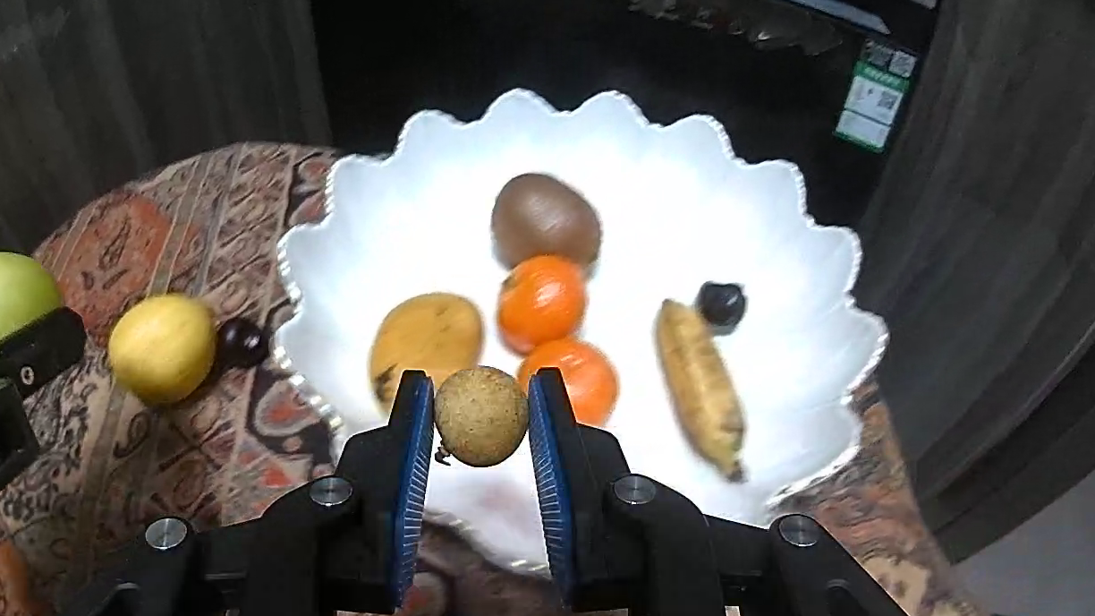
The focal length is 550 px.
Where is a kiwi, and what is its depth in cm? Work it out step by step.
Pixel: (546, 221)
Edge pixels: (491, 217), (601, 232)
Size in pixels = √((601 − 491)² + (232 − 217)²) = 111 px
Physical size ≈ 6.0 cm
Distance from the camera = focal length × physical size ÷ size in pixels = 550 × 6.0 ÷ 111 = 29.7 cm
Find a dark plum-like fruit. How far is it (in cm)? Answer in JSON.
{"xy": [721, 301], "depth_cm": 27.0}
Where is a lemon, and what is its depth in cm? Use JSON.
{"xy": [162, 346], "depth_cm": 23.2}
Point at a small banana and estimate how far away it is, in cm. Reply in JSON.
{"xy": [702, 385], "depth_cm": 22.7}
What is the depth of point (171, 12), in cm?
45.9
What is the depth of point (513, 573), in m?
0.20
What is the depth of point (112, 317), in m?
0.30
